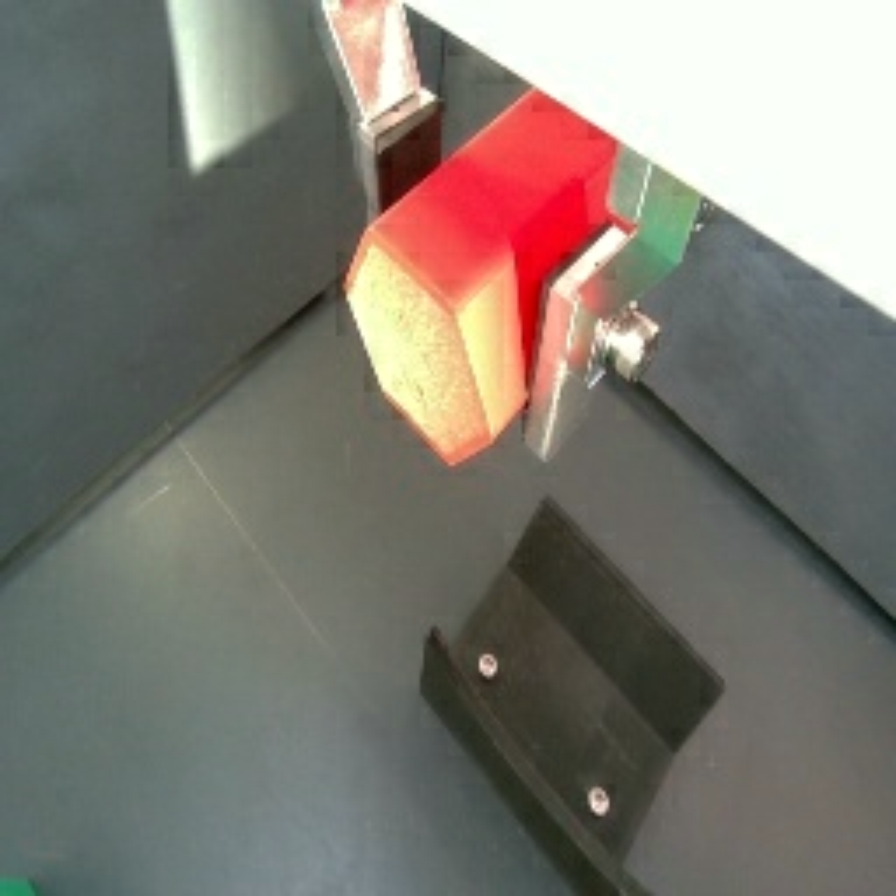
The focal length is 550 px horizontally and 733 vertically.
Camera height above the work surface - 0.313 meters
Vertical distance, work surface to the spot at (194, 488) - 0.000 meters
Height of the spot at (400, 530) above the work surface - 0.000 meters
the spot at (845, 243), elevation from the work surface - 0.272 meters
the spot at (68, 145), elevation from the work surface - 0.105 meters
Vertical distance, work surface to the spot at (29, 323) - 0.065 meters
